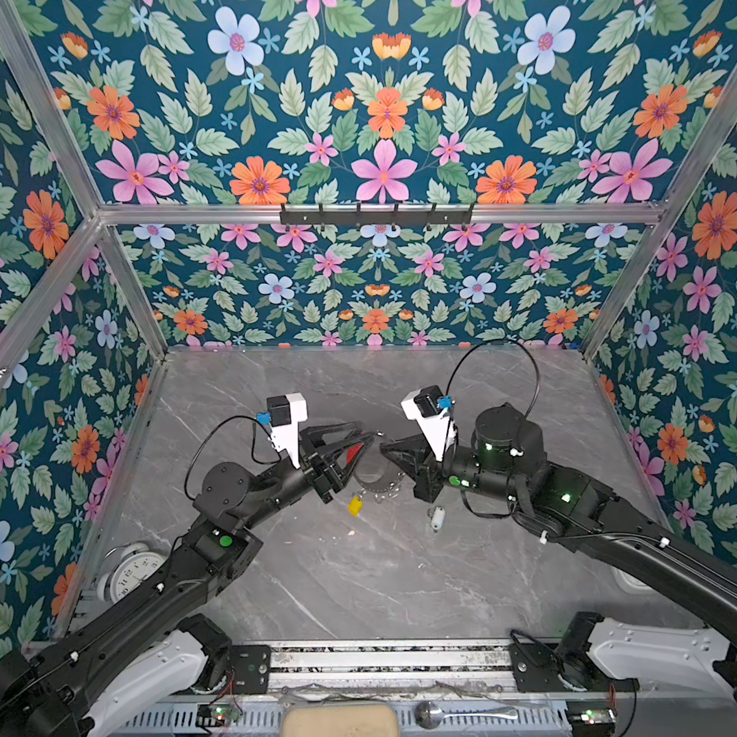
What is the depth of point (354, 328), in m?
1.219
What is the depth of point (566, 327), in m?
1.221
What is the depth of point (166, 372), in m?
1.209
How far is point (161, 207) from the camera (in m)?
0.951
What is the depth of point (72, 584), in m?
0.898
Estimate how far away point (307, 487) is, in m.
0.598
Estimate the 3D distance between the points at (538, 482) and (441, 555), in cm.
41.5
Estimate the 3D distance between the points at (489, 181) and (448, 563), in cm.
76.6
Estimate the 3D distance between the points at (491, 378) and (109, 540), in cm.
95.5
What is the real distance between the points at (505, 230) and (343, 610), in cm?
85.9
